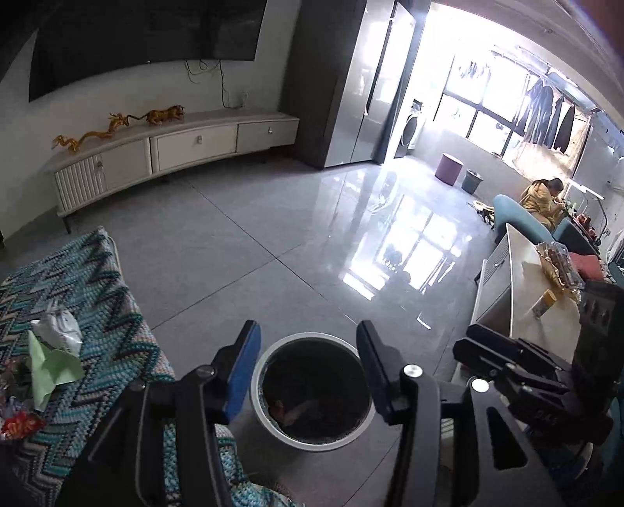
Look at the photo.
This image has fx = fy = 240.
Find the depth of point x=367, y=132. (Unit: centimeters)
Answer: 196.5 cm
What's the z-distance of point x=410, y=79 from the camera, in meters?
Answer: 1.768 m
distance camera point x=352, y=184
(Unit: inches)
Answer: 71.2 in
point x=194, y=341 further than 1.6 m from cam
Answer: no
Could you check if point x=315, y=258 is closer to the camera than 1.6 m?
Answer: yes
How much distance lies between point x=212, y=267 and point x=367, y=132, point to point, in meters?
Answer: 1.875 m
